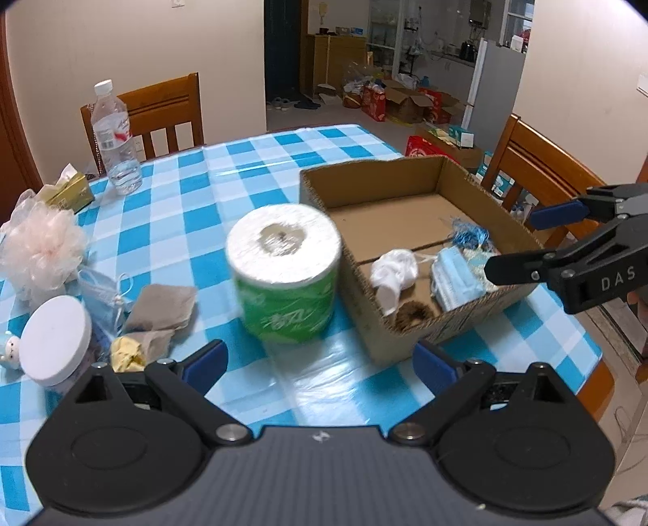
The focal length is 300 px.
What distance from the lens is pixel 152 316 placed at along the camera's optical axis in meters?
0.28

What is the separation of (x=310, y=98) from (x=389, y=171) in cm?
354.6

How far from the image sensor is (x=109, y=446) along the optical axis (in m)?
0.04

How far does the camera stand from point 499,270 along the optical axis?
166 mm

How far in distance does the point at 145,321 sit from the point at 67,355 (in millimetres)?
98

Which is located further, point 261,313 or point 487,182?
point 487,182

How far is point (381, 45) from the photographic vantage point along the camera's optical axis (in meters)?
3.13

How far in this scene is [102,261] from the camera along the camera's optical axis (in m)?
0.36

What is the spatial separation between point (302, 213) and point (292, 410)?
0.18 m

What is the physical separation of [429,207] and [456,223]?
0.06 m

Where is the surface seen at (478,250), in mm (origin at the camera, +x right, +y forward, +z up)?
(208, 363, 29)

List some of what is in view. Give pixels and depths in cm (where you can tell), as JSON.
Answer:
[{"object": "pink bath pouf", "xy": [41, 247]}, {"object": "blue tassel", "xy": [470, 237], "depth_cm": 37.8}, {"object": "open cardboard box", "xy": [454, 178], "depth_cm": 43.5}, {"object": "white-lidded jar", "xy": [55, 340]}, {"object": "water bottle", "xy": [116, 138]}, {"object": "toilet roll", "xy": [284, 271], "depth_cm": 22.9}]

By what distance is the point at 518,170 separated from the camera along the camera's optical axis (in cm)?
61.6

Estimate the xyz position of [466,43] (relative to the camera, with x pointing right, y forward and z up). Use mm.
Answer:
(2171, 3148, 3420)

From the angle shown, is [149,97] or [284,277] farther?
[149,97]

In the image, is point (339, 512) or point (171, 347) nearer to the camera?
point (339, 512)

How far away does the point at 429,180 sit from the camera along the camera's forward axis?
1.517ft

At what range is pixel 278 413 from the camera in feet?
0.81
